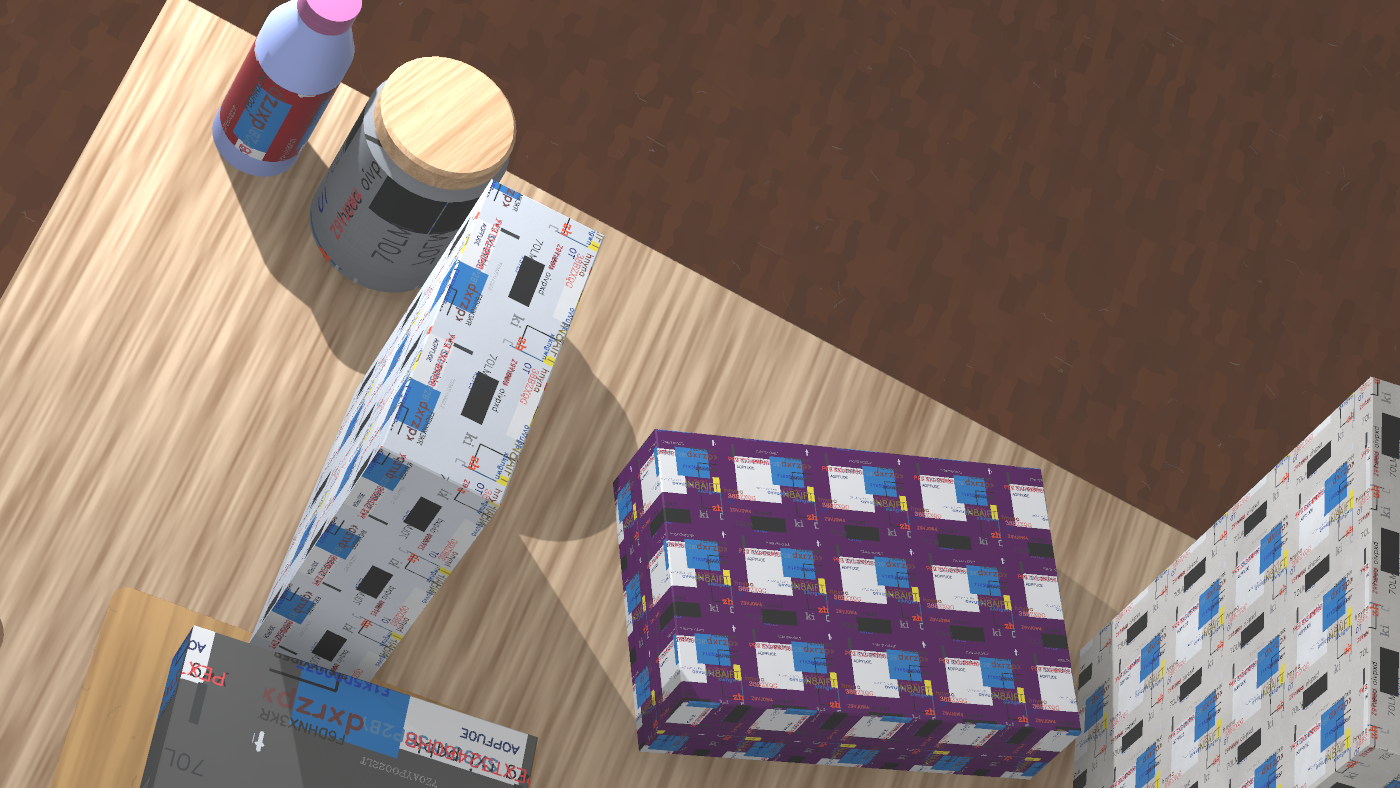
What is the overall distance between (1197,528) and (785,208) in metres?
0.415

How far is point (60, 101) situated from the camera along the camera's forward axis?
299.7cm

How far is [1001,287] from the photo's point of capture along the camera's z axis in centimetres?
325.5

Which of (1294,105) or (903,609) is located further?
(1294,105)

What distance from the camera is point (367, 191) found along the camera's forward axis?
2.034 m

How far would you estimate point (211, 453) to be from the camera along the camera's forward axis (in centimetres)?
201.4

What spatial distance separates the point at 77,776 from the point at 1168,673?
0.549m

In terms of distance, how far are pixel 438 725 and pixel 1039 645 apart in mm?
329

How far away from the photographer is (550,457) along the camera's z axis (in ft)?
6.856

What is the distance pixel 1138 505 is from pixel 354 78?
704mm

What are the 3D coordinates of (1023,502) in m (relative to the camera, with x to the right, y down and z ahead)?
(0.169, 0.057, 2.114)

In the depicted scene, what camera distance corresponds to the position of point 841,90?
3291mm

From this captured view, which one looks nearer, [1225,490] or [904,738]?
[904,738]

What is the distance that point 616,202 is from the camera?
3149 mm

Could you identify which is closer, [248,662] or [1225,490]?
[248,662]

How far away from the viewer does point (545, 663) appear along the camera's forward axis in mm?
2029

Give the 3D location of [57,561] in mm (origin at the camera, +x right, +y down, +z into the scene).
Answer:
(-311, 81, 1952)
